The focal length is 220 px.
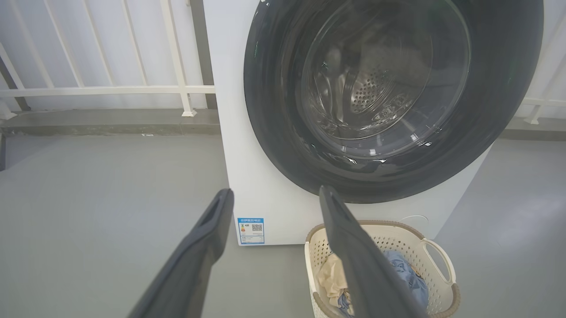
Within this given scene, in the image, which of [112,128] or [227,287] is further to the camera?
[112,128]

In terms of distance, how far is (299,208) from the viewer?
51.2cm

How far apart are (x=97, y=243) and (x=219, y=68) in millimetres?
627

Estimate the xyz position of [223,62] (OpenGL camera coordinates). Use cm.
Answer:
(-9.5, 14.4, -34.3)

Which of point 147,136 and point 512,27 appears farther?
point 147,136

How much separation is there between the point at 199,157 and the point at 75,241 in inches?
19.19

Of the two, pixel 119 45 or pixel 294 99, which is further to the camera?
pixel 119 45

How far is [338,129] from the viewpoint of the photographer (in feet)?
1.50

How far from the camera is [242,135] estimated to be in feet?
1.34

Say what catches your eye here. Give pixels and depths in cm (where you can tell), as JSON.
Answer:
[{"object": "basket", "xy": [435, 247]}, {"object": "white railing", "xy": [111, 89], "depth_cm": 100.3}, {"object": "door", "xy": [274, 133], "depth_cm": 38.8}]

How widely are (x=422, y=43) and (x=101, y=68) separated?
4.093ft

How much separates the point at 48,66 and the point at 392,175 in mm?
1440

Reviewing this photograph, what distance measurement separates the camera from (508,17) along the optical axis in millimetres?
298

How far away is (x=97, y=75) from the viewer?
97.8cm

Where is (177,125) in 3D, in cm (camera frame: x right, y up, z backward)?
(-50.6, 13.4, -103.7)

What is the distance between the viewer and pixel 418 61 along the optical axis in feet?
1.28

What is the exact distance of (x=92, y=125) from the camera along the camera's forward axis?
1008 millimetres

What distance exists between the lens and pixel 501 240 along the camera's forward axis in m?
0.63
